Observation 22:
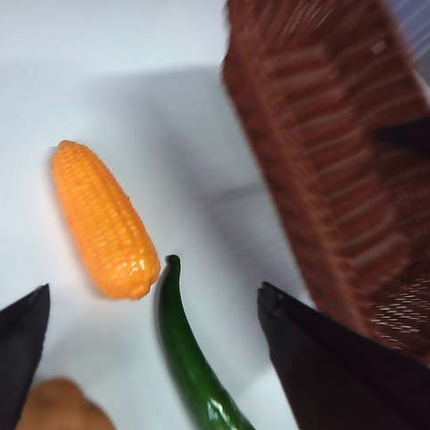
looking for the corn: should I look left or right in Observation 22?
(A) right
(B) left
B
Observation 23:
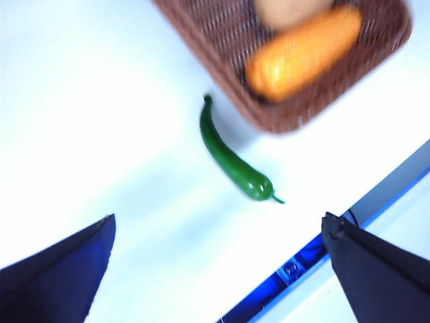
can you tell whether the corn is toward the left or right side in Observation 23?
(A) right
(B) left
A
